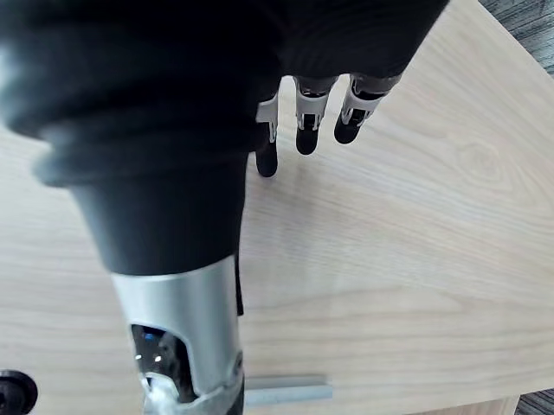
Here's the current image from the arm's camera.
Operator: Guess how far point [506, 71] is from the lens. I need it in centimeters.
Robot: 34.4
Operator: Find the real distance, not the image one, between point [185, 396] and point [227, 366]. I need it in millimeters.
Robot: 12
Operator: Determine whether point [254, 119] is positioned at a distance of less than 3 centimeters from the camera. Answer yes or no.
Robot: No.
